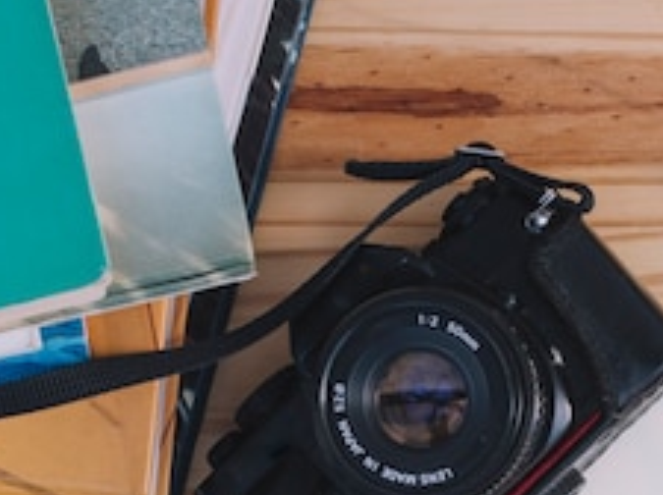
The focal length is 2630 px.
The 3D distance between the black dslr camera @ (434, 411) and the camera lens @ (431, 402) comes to 3mm.
